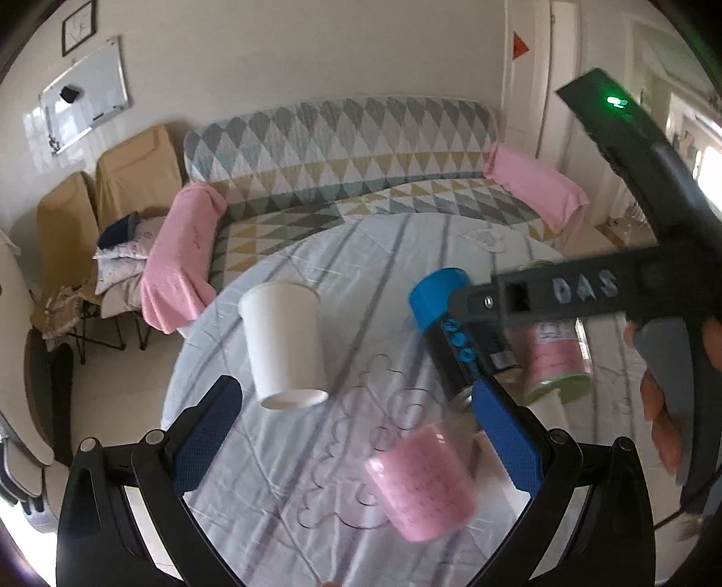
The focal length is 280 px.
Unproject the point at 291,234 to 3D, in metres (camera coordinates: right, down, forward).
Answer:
(-0.233, -0.232, 0.988)

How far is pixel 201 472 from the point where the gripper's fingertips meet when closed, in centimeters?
8.4

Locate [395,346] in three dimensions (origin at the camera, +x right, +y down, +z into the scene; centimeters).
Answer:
(3.6, 4.4, 24.9)

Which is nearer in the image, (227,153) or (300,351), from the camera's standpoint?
(300,351)

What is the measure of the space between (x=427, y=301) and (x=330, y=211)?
3.158ft

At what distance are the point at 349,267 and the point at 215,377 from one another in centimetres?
19.0

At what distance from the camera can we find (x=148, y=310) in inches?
24.94

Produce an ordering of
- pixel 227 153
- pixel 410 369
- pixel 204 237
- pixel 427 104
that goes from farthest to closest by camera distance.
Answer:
pixel 427 104 → pixel 227 153 → pixel 204 237 → pixel 410 369

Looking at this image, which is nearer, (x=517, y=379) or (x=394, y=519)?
(x=394, y=519)

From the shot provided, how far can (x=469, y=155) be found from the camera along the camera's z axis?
1.233 meters

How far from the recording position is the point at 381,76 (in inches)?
40.99

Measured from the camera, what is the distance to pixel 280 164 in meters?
1.035

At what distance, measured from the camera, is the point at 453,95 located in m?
1.190

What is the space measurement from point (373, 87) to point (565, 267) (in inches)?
56.33

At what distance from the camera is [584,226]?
1.709 m

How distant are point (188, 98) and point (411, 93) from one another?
1.093m

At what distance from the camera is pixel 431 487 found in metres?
0.123

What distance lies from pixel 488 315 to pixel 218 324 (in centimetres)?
25.7

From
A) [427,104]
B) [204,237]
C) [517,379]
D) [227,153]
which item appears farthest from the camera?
[427,104]

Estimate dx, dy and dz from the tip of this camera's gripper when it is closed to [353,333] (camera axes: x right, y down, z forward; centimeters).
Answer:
(-0.1, -0.1, 13.0)

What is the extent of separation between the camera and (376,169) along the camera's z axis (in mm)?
1158

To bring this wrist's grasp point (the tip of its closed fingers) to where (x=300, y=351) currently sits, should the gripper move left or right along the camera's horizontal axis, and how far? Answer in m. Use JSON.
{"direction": "left", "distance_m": 0.038}

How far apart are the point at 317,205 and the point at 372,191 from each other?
10.36 inches

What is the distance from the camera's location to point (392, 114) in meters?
1.062

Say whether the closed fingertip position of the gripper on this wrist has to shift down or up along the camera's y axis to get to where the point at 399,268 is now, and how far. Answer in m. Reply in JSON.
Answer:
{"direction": "up", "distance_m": 0.068}

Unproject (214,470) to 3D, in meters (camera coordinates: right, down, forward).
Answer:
(-0.112, 0.137, 0.169)
